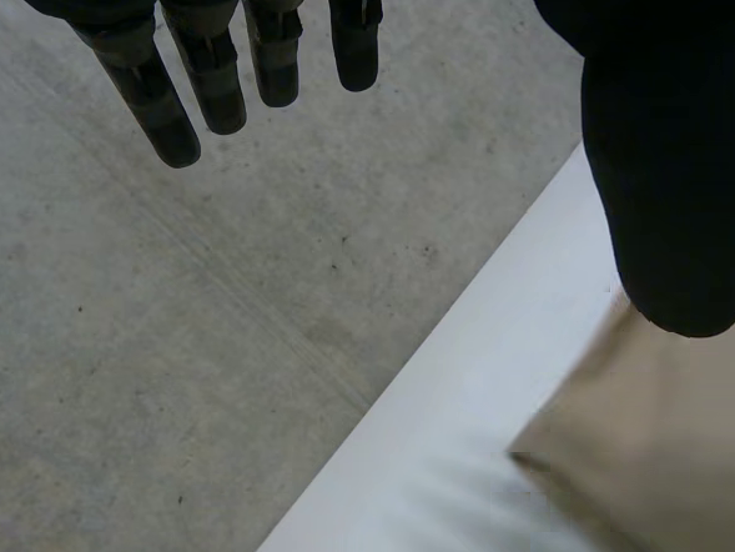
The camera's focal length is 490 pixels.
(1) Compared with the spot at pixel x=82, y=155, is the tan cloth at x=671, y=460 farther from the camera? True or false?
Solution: false
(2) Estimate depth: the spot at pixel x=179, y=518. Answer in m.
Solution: Approximately 0.52 m.
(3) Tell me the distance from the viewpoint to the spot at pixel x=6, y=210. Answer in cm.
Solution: About 52 cm from the camera.
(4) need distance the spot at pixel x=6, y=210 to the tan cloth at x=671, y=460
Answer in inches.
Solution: About 24 in.
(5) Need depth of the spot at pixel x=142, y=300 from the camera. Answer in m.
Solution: It's roughly 0.54 m from the lens.
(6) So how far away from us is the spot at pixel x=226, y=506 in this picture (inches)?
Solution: Its depth is about 21 in.
